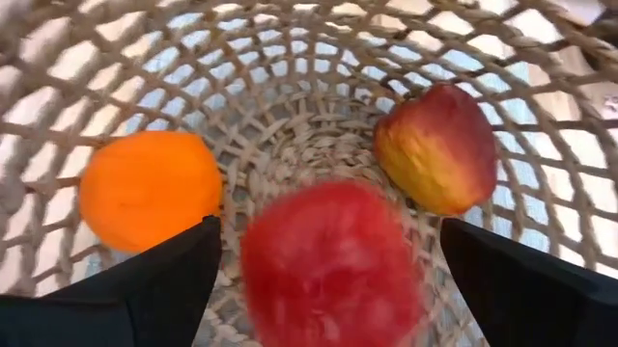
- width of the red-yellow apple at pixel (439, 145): 2.8 in
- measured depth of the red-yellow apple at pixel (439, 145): 7.5 in
